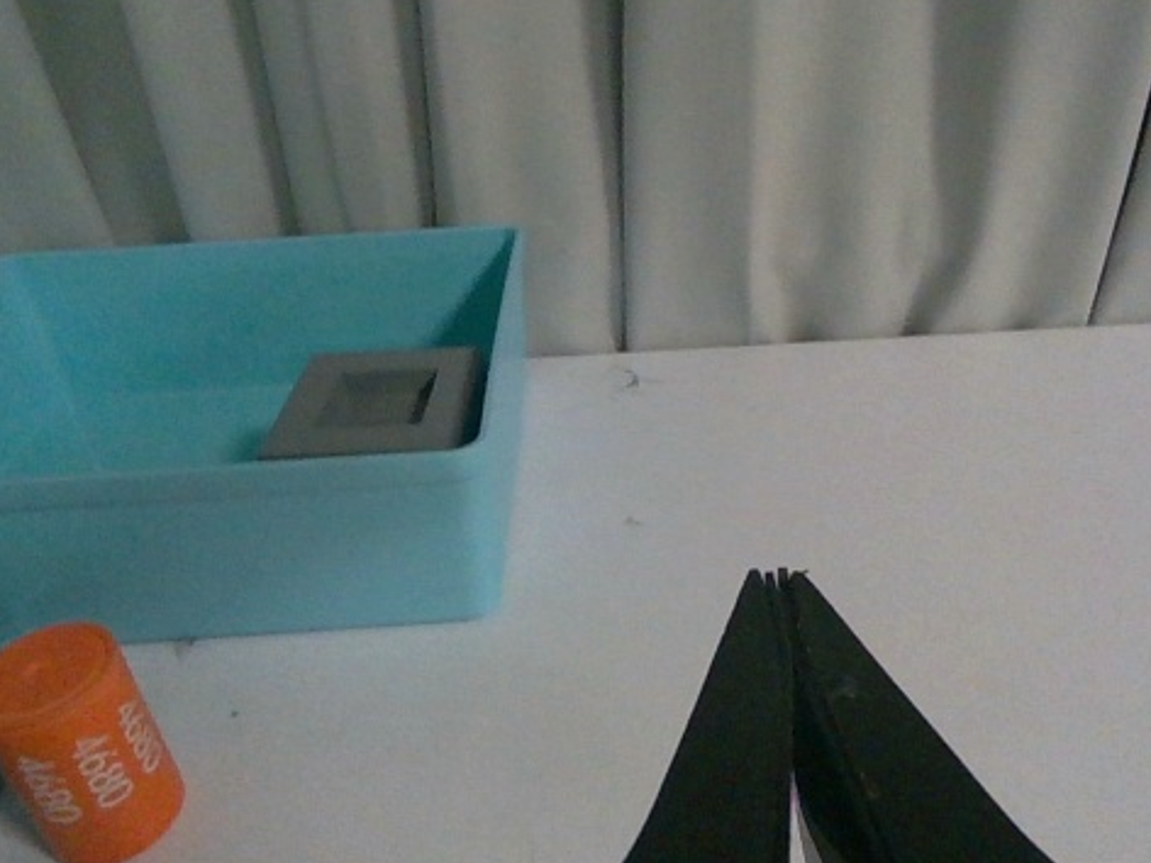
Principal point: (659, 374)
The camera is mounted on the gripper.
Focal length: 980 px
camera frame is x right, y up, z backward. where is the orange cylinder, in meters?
(-0.196, -0.110, -0.314)
